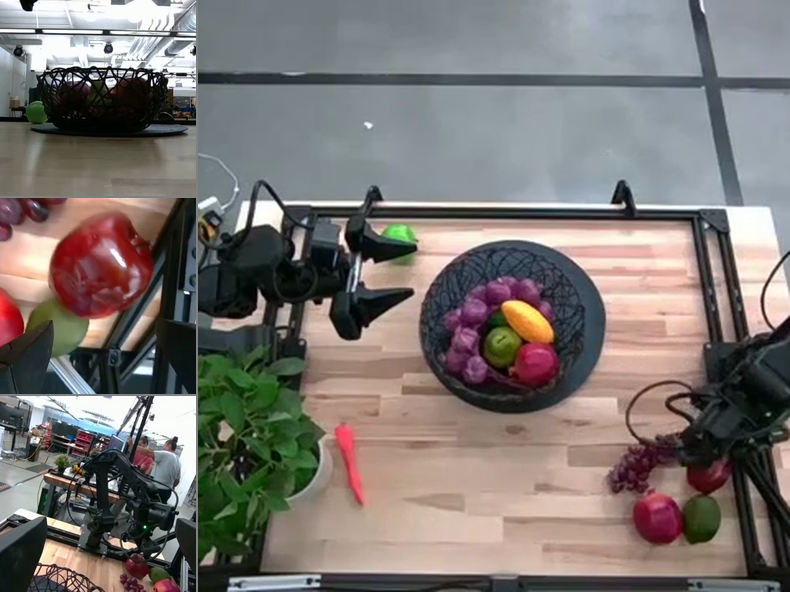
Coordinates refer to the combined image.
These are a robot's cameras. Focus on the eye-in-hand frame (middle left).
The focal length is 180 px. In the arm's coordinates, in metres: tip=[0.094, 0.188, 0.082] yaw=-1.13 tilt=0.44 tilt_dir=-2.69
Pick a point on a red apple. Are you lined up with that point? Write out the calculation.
Red apple: pixel (99, 266)
Where the gripper would land: (103, 290)
Offset right in the image ≈ -0.004 m
Offset up in the image ≈ 0.017 m
Image right, in the arm's axes = (cos(yaw), sin(yaw)) = (cos(-1.13), sin(-1.13)) = (0.427, -0.904)
Image up, in the arm's axes = (-sin(yaw), cos(yaw)) = (0.904, 0.427)
Move = offset right * image right + offset up * image up = -0.004 * (0.427, -0.904) + 0.017 * (0.904, 0.427) = (0.014, 0.011) m
Goal = tip + move = (0.094, 0.188) + (0.014, 0.011) = (0.108, 0.199) m
Length of the move = sqrt(0.014^2 + 0.011^2) = 0.018 m
Lined up (within 0.02 m)? 0.018 < 0.02, so yes
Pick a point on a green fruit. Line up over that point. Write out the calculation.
Green fruit: pixel (61, 328)
Where the gripper would land: (103, 290)
Offset right in the image ≈ -0.038 m
Offset up in the image ≈ -0.057 m
Image right, in the arm's axes = (cos(yaw), sin(yaw)) = (cos(-1.13), sin(-1.13)) = (0.427, -0.904)
Image up, in the arm's axes = (-sin(yaw), cos(yaw)) = (0.904, 0.427)
Move = offset right * image right + offset up * image up = -0.038 * (0.427, -0.904) + (-0.057) * (0.904, 0.427) = (-0.068, 0.010) m
Goal = tip + move = (0.094, 0.188) + (-0.068, 0.010) = (0.026, 0.198) m
Length of the move = sqrt((-0.068)^2 + 0.010^2) = 0.069 m
Lined up to begin with (within 0.02 m)? 0.069 >= 0.02, so no
